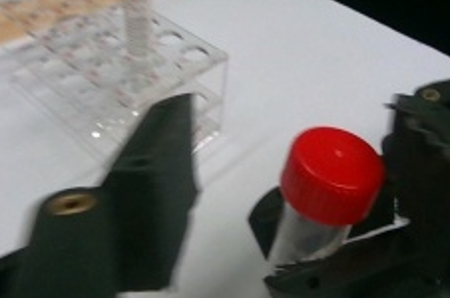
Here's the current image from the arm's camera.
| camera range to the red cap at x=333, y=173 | 0.09 m |
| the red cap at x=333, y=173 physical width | 0.02 m |
